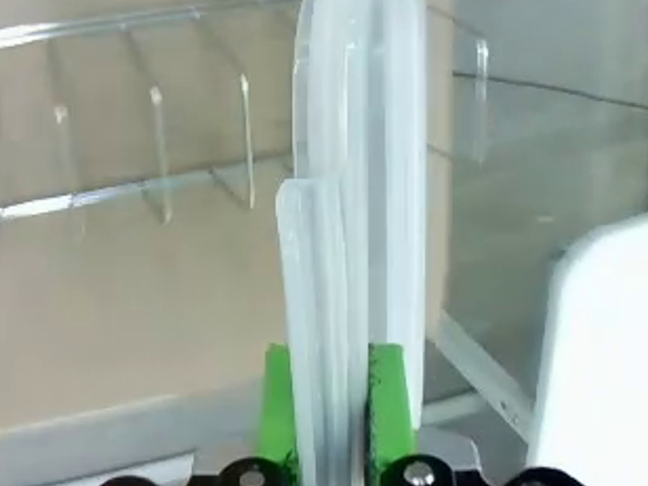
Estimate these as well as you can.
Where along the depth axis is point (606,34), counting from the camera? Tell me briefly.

Depth: 156.9 centimeters.

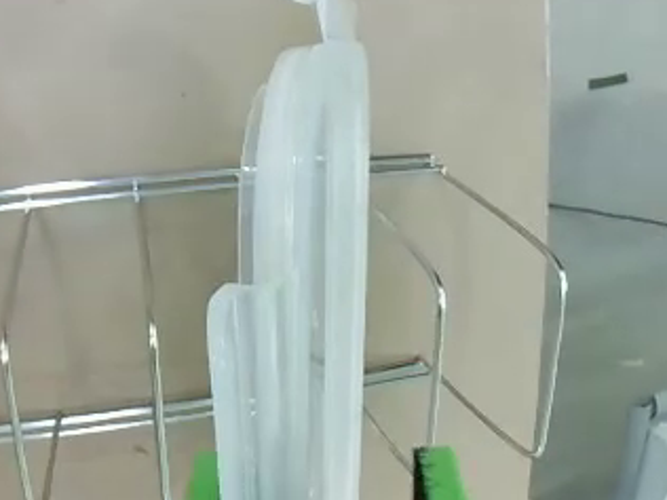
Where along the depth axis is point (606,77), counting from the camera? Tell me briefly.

Depth: 131.3 centimeters.

